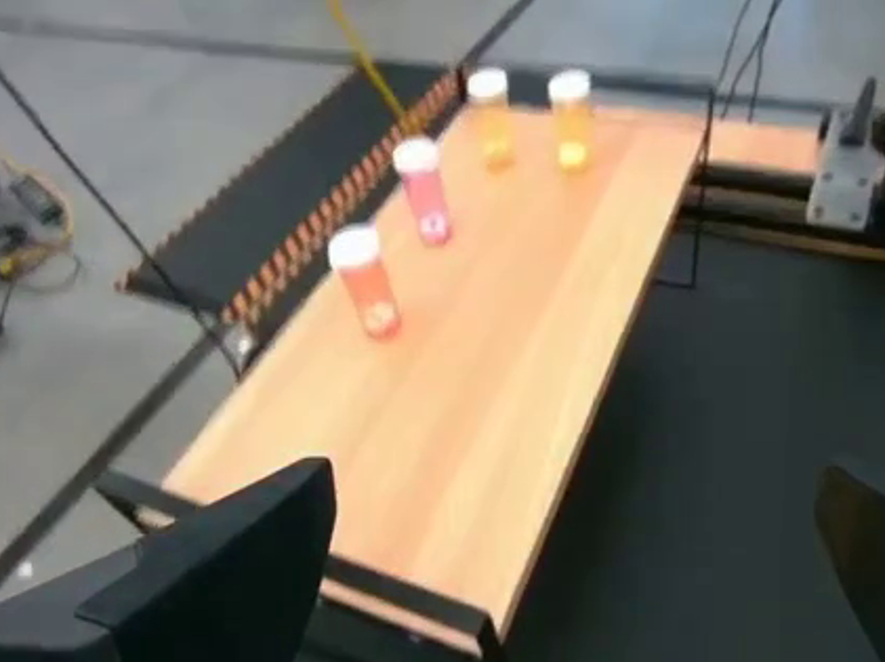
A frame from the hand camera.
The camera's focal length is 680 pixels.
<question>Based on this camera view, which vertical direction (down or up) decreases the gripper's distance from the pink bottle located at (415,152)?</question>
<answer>up</answer>
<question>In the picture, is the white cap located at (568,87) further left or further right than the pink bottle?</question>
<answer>right</answer>
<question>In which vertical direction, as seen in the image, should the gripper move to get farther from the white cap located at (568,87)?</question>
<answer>down</answer>
